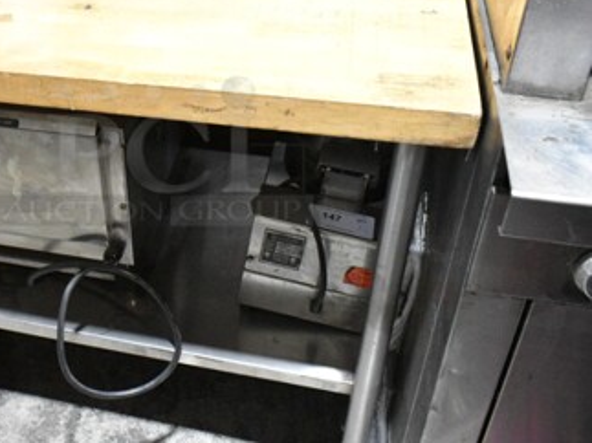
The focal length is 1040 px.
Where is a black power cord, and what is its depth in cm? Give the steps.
Location: (63, 315)
Edge pixels: (61, 262), (153, 388)
Size in pixels = sqrt((153 - 61)^2 + (388 - 262)^2) = 156 px
Real size: about 33.6 cm
Depth = focal length * real size / size in pixels = 1040 * 33.6 / 156 = 224.0 cm
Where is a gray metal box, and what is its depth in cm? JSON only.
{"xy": [21, 176], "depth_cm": 212.8}
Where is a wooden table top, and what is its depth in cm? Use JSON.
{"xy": [162, 8], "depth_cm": 184.2}
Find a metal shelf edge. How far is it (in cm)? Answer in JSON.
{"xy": [143, 346], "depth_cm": 218.4}
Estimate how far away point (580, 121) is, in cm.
155.9
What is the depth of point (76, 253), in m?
2.263
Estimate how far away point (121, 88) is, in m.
1.686
